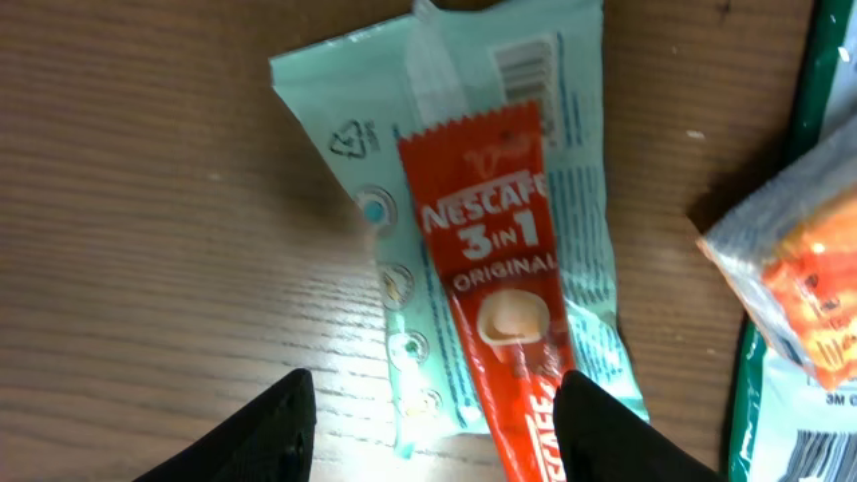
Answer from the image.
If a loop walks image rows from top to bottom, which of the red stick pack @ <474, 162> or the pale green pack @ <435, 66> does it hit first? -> The pale green pack.
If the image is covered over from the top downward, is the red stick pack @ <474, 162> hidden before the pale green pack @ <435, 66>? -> No.
